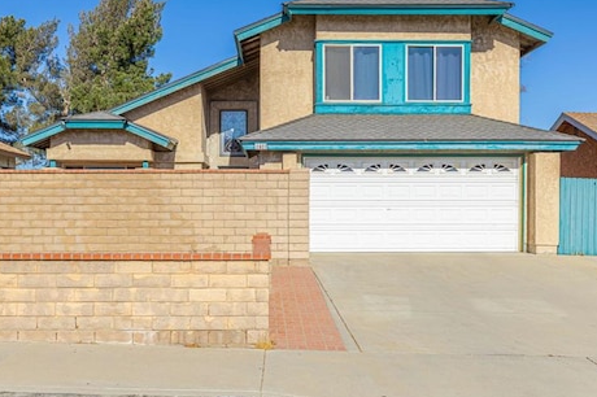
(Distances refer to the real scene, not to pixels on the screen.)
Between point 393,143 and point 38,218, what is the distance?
8585 millimetres

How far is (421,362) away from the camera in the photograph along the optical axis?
22.5ft

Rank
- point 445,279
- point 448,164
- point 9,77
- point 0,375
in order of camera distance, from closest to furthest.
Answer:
point 0,375 → point 445,279 → point 448,164 → point 9,77

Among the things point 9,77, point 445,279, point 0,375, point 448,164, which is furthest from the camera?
point 9,77

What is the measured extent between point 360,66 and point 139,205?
7599mm

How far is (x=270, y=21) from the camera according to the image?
17353mm

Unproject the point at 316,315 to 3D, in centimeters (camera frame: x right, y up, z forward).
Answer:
(26, -176, 899)

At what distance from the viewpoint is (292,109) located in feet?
57.5

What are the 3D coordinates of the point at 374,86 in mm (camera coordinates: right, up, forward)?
(2164, 3201, 17403)

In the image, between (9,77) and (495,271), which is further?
(9,77)

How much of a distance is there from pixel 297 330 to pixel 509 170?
9.85 metres

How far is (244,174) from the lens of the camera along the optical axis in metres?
13.7

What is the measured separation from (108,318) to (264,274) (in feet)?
6.45

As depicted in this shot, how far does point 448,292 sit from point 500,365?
13.6 feet

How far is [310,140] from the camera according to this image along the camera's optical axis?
14.8 meters

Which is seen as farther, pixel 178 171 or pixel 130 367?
pixel 178 171

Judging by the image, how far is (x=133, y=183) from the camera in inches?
543

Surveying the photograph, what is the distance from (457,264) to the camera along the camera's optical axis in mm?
13897

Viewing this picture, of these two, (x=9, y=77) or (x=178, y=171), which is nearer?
(x=178, y=171)

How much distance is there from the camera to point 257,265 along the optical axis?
7.28m

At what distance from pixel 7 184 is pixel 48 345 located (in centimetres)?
790

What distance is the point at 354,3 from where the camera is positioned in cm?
1706

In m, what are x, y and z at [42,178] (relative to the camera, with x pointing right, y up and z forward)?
(-5.87, 0.46, 13.73)
